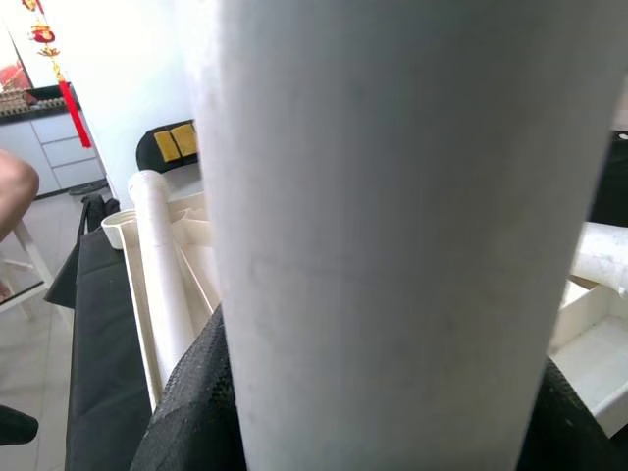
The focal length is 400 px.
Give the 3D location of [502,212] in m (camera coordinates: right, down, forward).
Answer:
(0.022, -0.002, 0.045)

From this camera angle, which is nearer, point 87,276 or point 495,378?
point 495,378

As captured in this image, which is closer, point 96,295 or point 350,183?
point 350,183

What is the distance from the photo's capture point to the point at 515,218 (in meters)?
0.046

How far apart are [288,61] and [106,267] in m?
0.430

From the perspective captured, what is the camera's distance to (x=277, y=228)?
49mm

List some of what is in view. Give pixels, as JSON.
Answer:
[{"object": "red hanging ornament", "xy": [52, 53]}]

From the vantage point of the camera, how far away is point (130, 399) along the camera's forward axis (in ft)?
0.796

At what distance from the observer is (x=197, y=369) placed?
0.215 feet

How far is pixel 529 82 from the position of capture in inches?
1.59

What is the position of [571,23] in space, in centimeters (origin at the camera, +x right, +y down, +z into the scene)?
(2.5, -2.0, 3.9)

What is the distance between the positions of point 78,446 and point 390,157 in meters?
0.254

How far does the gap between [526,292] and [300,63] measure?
40 mm

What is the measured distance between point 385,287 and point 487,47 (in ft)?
0.092

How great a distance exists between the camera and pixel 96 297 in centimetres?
36.2

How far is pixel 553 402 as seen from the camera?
67 millimetres

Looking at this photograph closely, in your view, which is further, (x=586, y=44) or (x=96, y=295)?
(x=96, y=295)

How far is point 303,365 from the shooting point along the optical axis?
0.055 metres
